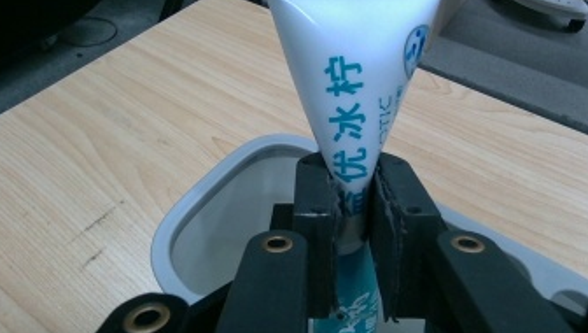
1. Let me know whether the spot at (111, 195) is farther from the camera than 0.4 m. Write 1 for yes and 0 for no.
0
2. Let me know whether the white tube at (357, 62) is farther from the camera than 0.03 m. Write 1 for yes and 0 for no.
1
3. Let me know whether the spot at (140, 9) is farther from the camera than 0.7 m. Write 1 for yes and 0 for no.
1
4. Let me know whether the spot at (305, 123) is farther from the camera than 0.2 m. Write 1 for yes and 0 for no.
1
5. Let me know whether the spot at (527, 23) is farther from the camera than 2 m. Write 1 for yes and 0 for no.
0
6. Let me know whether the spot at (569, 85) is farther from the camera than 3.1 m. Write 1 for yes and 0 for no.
0
